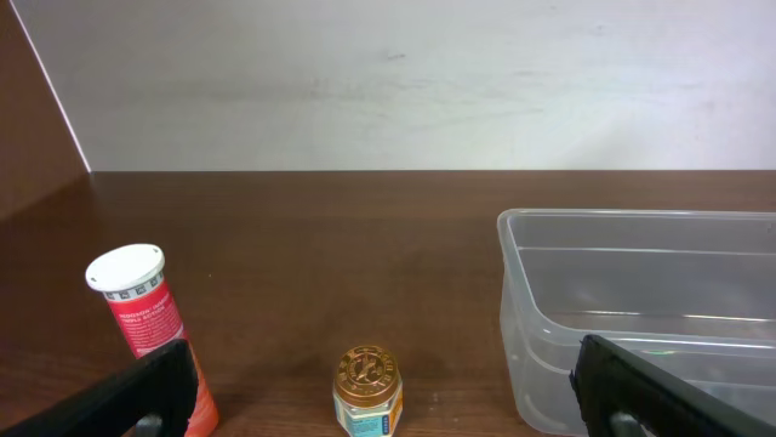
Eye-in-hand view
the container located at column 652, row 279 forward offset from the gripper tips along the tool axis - 19.2 centimeters
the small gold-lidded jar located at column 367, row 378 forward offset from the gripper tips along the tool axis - 10.0 centimeters
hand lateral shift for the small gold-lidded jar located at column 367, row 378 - left 1.3 centimeters
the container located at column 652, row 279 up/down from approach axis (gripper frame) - down 11.0 centimeters
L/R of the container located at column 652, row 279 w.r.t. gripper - right
